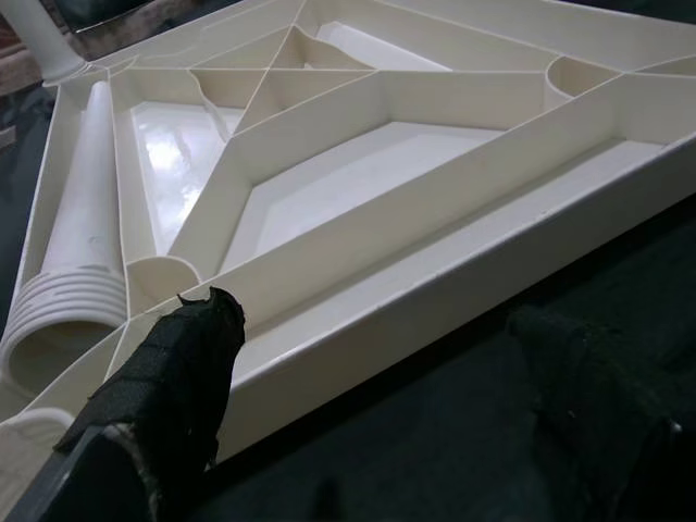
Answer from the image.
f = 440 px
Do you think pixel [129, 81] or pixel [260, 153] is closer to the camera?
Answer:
pixel [260, 153]
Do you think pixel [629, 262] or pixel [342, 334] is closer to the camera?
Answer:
pixel [342, 334]
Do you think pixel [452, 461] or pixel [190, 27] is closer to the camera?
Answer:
pixel [452, 461]
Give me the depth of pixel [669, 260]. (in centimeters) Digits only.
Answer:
15.0
